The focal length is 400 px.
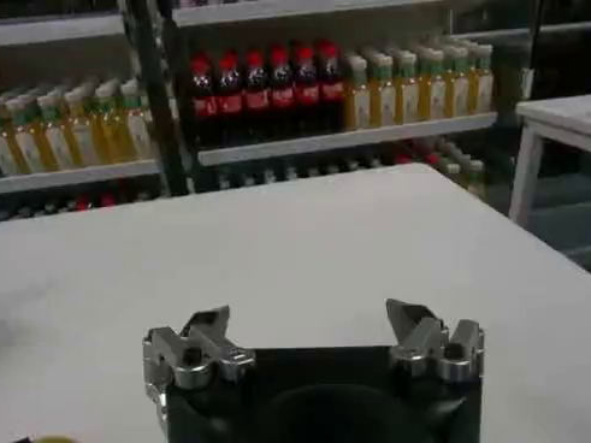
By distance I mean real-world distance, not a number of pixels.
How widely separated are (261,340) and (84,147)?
97.7 centimetres

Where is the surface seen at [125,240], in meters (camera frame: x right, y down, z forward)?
(-0.226, 0.025, 0.533)

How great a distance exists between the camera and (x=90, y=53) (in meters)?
1.264

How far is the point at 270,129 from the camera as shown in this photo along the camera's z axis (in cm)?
115.2

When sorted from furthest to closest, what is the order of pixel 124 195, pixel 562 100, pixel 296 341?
pixel 124 195, pixel 562 100, pixel 296 341

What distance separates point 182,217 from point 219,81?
63.2cm

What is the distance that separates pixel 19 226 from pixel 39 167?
1.934 feet

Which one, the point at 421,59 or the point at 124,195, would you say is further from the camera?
the point at 124,195

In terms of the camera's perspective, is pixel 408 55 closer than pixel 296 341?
No

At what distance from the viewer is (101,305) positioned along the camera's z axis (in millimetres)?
405

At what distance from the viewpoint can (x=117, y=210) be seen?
24.58 inches

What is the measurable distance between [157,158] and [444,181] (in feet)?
2.431

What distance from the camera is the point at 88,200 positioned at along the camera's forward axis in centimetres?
119.9

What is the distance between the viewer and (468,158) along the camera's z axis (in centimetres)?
128.5

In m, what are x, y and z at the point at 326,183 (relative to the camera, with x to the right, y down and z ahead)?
(0.051, -0.061, 0.649)

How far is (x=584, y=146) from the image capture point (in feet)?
2.870

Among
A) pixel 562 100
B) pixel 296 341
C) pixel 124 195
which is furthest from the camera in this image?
pixel 124 195

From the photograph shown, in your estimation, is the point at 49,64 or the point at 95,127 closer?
the point at 95,127

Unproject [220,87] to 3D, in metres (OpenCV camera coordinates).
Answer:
(-0.202, -0.363, 1.089)

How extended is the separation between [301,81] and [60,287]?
0.851 m

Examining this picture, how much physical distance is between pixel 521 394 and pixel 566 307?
116mm

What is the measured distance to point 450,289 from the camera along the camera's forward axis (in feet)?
1.241

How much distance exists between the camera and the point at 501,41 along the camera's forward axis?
3.641 ft
